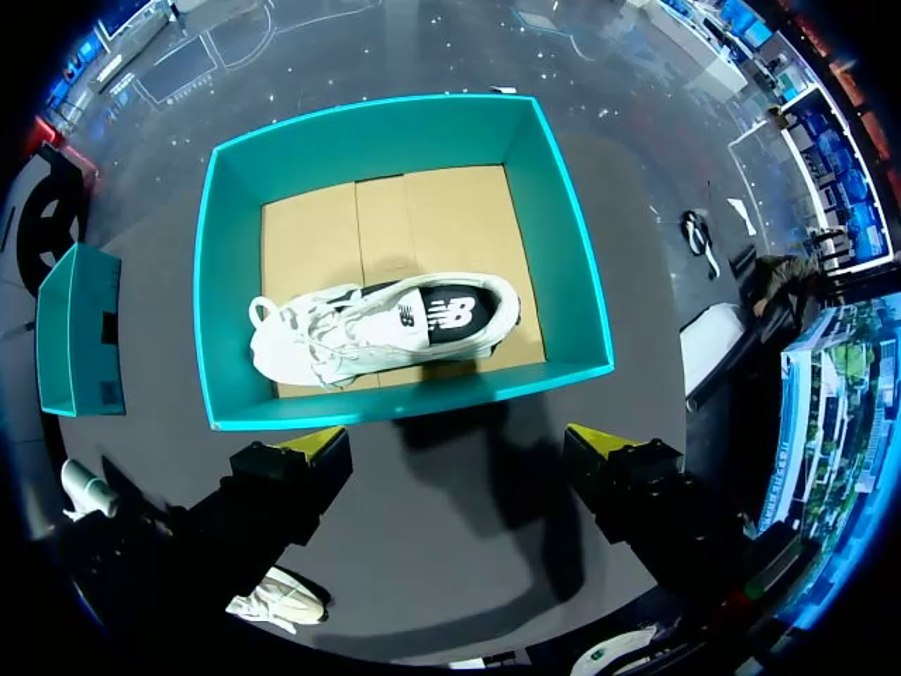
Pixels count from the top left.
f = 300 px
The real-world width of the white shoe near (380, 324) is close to 8 cm.
